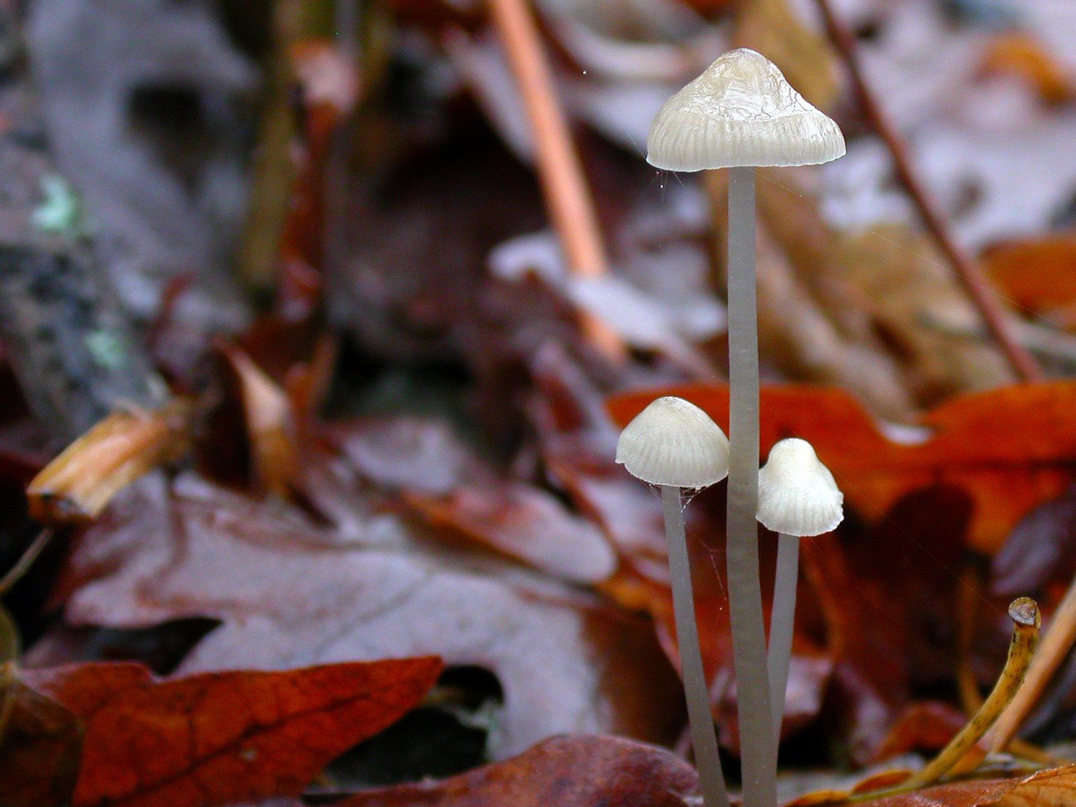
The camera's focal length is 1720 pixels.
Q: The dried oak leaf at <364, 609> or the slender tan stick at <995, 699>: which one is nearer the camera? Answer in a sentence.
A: The nearer one is the slender tan stick.
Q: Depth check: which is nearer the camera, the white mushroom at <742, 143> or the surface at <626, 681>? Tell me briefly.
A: The white mushroom at <742, 143>, by the look of it.
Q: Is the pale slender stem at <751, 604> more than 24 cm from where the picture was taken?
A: No.
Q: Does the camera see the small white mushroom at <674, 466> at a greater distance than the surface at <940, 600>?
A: No.
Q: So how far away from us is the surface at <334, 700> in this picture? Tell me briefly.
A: 16.5 cm, roughly.
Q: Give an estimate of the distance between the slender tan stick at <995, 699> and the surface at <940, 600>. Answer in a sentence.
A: I get 5.4 cm.
